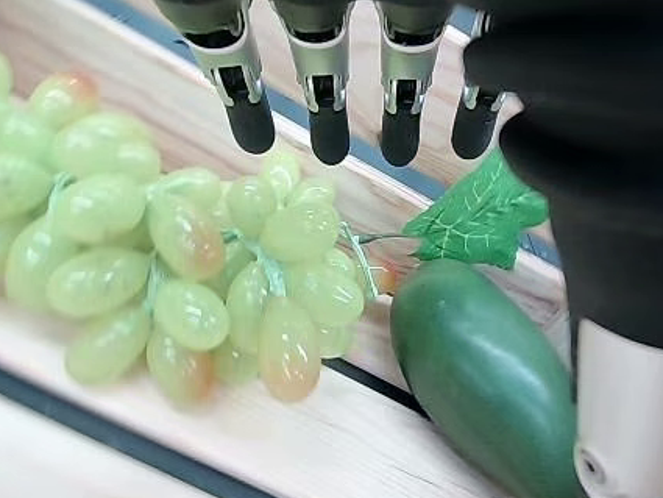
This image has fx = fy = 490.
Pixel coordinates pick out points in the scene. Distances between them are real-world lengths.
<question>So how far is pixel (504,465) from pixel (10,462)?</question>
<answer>17.3 cm</answer>
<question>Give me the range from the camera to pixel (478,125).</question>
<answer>14.9 cm</answer>
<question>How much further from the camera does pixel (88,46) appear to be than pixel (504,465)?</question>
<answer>8.1 cm</answer>
